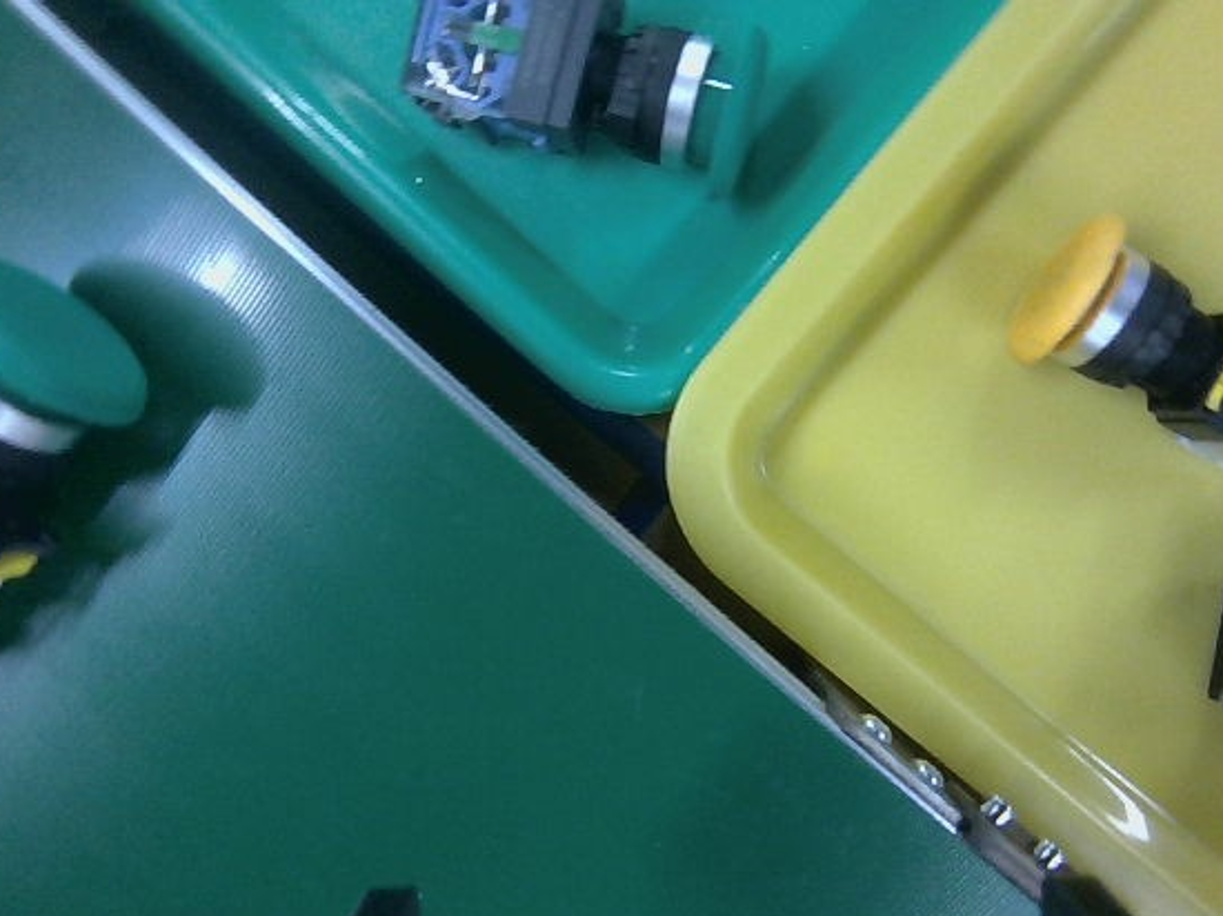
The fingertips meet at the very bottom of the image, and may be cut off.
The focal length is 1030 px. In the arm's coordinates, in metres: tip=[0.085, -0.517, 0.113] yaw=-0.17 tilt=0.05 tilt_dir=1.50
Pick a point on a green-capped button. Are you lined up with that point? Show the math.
Green-capped button: pixel (32, 343)
Going straight down, the gripper lands at: (708, 807)
Offset right in the image ~ -0.116 m
Offset up in the image ~ 0.093 m
Image right, in the arm's axes = (cos(yaw), sin(yaw)) = (cos(-0.17), sin(-0.17)) = (0.986, -0.169)
Image up, in the arm's axes = (-sin(yaw), cos(yaw)) = (0.169, 0.986)
Move = offset right * image right + offset up * image up = -0.116 * (0.986, -0.169) + 0.093 * (0.169, 0.986) = (-0.099, 0.111) m
Target = tip + move = (0.085, -0.517) + (-0.099, 0.111) = (-0.014, -0.406) m
Length of the move = sqrt((-0.099)**2 + 0.111**2) = 0.149 m
Lined up (within 0.02 m)? 0.149 >= 0.02, so no
